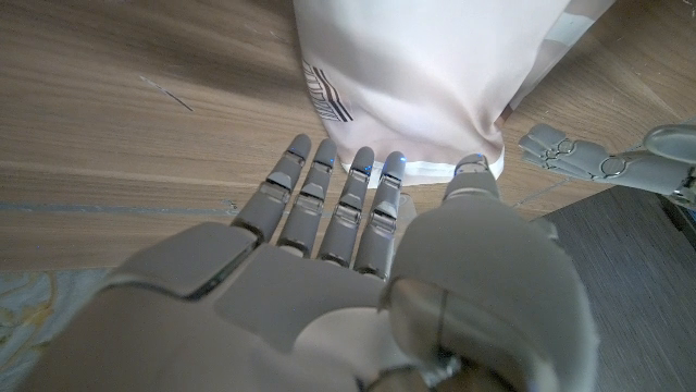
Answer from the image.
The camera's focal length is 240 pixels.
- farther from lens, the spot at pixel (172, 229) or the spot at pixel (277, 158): the spot at pixel (172, 229)
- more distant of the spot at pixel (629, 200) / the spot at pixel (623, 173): the spot at pixel (629, 200)
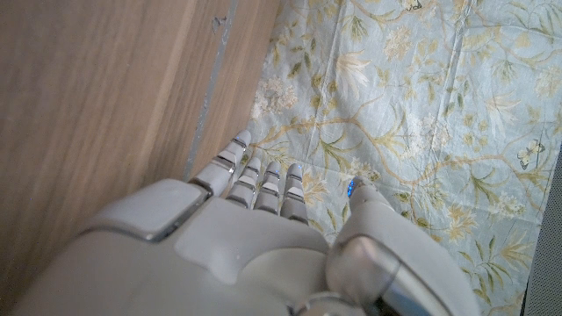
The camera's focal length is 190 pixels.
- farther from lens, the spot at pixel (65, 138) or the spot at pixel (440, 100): the spot at pixel (440, 100)
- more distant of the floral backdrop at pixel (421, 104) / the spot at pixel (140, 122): the floral backdrop at pixel (421, 104)
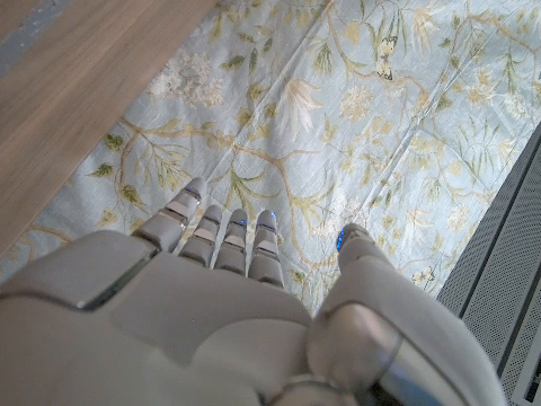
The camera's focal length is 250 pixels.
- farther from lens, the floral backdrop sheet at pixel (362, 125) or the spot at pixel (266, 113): the floral backdrop sheet at pixel (362, 125)
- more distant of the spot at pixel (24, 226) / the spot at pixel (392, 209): the spot at pixel (392, 209)
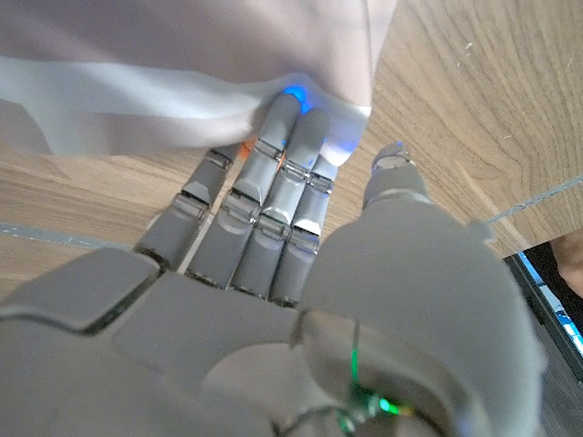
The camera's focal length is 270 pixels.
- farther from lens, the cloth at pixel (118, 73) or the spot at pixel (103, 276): the cloth at pixel (118, 73)
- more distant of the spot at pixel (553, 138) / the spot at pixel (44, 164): the spot at pixel (553, 138)
